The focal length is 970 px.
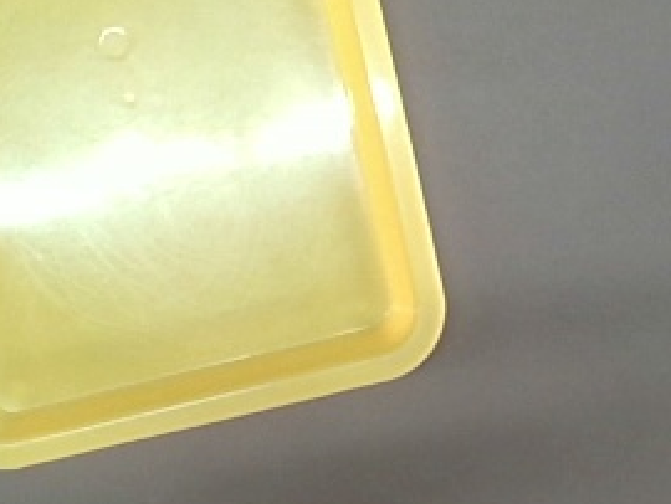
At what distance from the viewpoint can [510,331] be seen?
1.698 feet

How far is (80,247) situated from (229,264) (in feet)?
0.25

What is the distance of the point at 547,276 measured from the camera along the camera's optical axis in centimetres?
51.8

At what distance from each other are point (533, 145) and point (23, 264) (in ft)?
0.90

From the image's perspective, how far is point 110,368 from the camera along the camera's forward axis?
50.6cm

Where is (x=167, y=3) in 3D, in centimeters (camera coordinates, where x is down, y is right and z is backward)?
(-12.5, -8.5, -50.4)

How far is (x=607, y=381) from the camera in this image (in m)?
0.52

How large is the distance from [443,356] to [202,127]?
17.5 cm

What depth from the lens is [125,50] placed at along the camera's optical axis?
503mm

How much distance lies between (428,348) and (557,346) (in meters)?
0.08

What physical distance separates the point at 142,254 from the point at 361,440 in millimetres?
152

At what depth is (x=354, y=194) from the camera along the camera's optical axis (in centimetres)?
51.0

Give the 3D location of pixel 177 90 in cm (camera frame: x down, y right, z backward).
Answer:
(-8.2, -8.1, -50.5)

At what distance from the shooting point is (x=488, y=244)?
1.692ft

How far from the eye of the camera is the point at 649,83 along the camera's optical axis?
519 mm

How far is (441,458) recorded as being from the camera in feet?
1.70

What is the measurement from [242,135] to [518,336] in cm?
18.1

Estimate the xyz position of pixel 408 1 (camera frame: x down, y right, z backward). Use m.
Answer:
(-0.129, 0.038, -0.511)
